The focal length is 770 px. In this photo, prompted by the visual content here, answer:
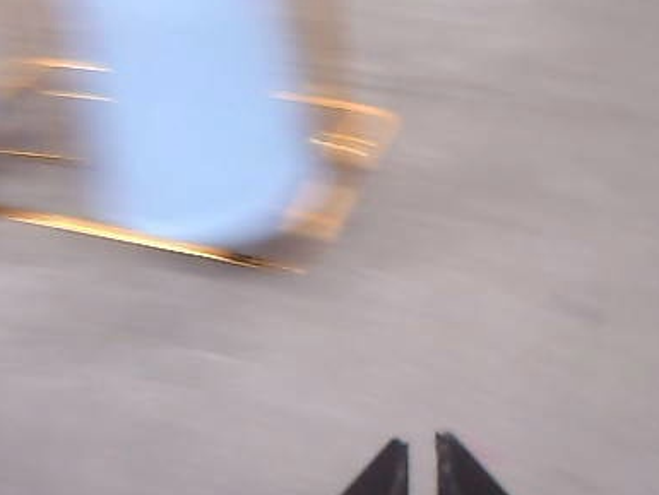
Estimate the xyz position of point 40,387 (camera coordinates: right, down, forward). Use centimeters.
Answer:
(-10.8, 5.3, 30.5)

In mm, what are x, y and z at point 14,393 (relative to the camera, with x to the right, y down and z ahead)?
(-117, 55, 305)

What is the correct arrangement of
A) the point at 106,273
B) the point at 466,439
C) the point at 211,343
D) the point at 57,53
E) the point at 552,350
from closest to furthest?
the point at 466,439 → the point at 552,350 → the point at 211,343 → the point at 106,273 → the point at 57,53

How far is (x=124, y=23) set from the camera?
0.259 metres

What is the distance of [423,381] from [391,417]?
2.0 centimetres

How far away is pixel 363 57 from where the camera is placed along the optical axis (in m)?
0.460

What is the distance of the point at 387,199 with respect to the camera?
364 millimetres

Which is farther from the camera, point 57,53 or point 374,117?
point 57,53

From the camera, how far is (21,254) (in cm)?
36.3

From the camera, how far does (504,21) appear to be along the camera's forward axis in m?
0.475

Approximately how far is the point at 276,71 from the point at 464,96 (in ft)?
0.487

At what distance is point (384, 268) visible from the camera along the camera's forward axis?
1.087ft

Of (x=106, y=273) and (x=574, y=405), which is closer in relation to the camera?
(x=574, y=405)

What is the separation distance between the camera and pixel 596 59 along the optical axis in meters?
0.434

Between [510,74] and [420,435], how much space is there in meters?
0.242

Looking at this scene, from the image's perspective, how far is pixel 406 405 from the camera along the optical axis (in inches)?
10.94

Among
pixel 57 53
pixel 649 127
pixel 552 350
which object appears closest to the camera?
pixel 552 350

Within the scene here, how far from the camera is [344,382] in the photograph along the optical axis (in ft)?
0.947

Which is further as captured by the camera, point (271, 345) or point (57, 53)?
point (57, 53)

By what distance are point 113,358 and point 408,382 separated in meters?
0.115

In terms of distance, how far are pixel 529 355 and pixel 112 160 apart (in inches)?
6.70

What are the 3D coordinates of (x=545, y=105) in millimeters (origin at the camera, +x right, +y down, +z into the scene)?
(115, -76, 406)

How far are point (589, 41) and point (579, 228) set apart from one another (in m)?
0.166
